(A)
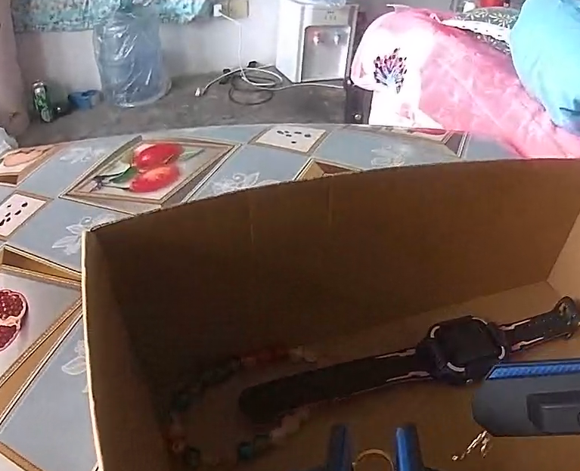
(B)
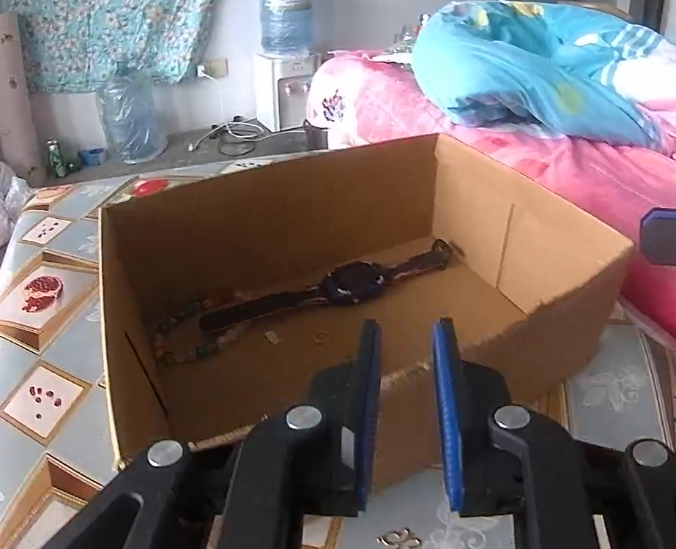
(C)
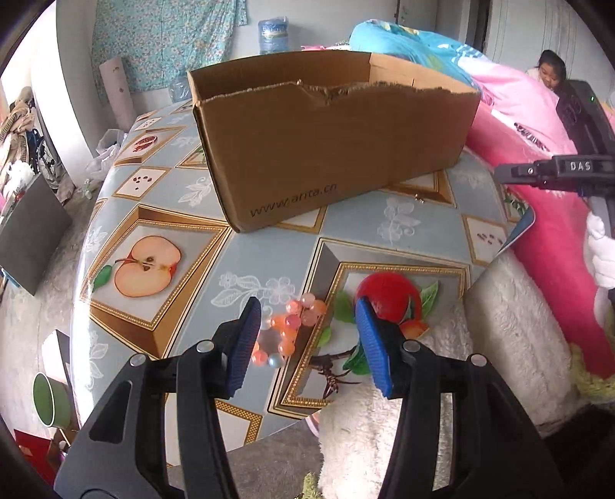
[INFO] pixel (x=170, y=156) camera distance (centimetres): 28
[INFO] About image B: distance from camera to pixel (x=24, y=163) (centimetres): 159
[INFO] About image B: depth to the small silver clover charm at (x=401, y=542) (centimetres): 22
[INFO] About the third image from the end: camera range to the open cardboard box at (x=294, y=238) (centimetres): 23
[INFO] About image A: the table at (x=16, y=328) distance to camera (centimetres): 29
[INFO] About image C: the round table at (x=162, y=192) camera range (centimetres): 23
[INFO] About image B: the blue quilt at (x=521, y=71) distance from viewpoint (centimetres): 53
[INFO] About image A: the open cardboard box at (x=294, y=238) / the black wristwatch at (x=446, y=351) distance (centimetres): 11
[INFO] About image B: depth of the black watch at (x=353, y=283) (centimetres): 38
